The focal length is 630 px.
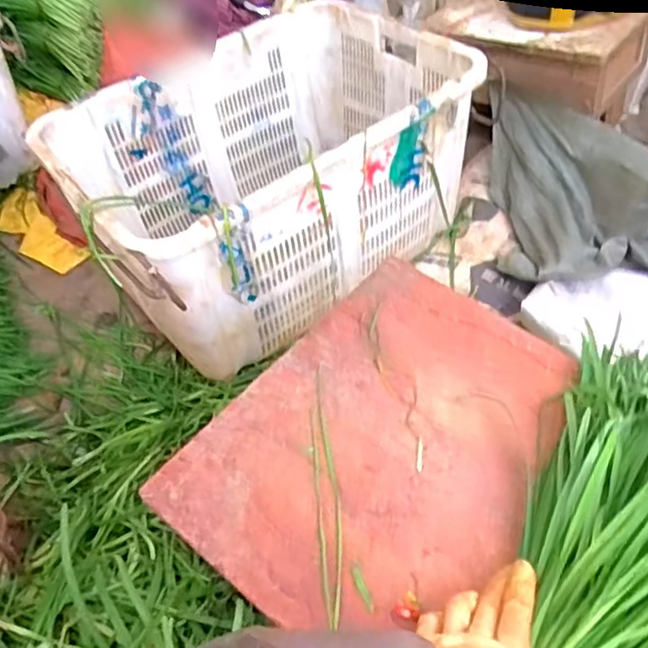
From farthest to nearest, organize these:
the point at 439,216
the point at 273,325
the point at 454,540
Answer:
1. the point at 439,216
2. the point at 273,325
3. the point at 454,540

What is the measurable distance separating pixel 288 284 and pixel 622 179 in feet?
2.21

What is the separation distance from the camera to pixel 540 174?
4.193 feet

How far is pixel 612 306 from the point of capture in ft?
3.74

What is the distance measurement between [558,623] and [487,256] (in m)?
0.85

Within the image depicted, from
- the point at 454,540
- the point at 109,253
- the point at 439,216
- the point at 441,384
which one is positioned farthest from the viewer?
the point at 439,216

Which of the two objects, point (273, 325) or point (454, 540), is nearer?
point (454, 540)

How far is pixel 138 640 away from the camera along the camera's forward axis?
52.0 centimetres

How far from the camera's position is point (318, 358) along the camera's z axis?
2.110 feet

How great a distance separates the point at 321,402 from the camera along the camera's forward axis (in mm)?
611

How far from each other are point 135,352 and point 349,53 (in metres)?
0.77

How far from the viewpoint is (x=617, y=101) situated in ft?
4.76

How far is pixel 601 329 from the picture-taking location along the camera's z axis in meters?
1.13

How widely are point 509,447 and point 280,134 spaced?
1.02 meters

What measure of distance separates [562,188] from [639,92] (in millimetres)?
446

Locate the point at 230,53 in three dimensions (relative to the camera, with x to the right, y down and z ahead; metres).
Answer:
(-0.181, -0.523, 1.221)

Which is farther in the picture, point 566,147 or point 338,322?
point 566,147

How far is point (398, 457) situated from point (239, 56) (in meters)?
0.95

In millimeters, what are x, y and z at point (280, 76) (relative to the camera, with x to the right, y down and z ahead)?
(-91, -520, 1323)

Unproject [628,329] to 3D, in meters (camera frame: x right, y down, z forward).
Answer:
(0.552, 0.011, 1.146)

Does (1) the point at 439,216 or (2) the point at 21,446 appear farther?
(1) the point at 439,216

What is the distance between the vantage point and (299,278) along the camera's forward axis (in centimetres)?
102.9

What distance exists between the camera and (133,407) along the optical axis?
1033 millimetres
